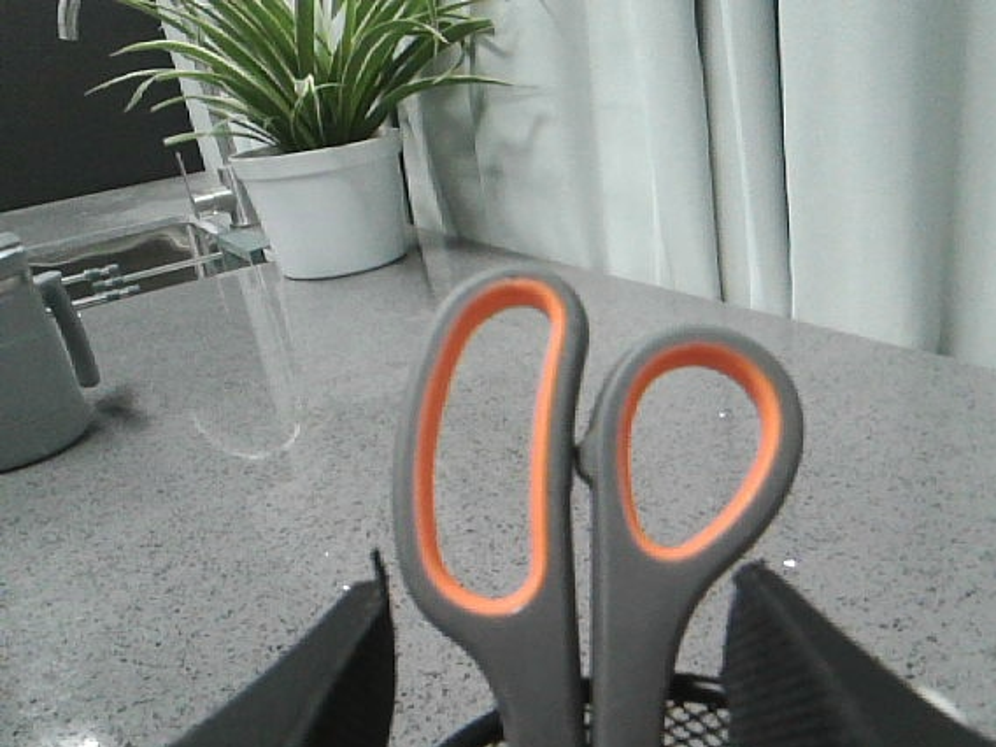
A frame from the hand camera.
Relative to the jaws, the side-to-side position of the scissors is 1 cm to the right.
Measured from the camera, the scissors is 10 cm away.
